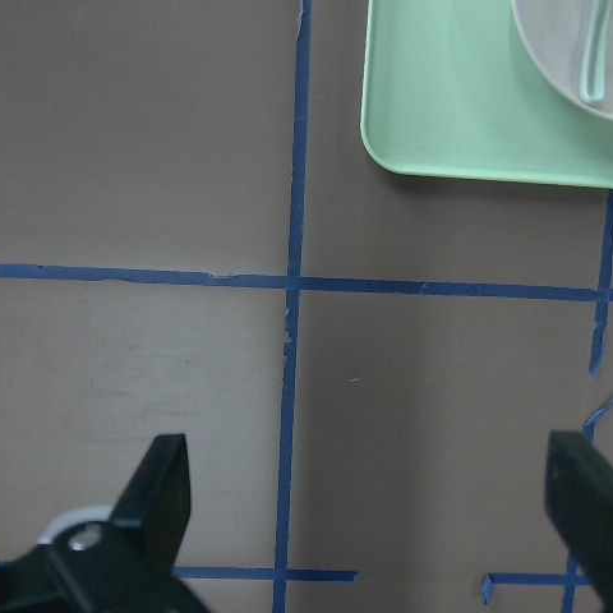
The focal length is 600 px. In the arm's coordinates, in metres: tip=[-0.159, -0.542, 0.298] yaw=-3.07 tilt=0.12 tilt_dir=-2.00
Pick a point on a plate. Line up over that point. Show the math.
Plate: at (552, 26)
Where the gripper would land: (325, 314)
Gap right in the picture ≈ 0.167 m
Gap up in the picture ≈ 0.210 m
Picture right, in the arm's axes = (cos(yaw), sin(yaw)) = (cos(-3.07), sin(-3.07)) = (-0.997, -0.072)
Picture up, in the arm's axes = (-sin(yaw), cos(yaw)) = (0.072, -0.997)
Move = gap right * picture right + gap up * picture up = 0.167 * (-0.997, -0.072) + 0.210 * (0.072, -0.997) = (-0.151, -0.221) m
Goal = tip + move = (-0.159, -0.542) + (-0.151, -0.221) = (-0.310, -0.763) m
Length of the move = sqrt((-0.151)^2 + (-0.221)^2) = 0.268 m
Lined up before the move (within 0.02 m)? 0.268 >= 0.02, so no
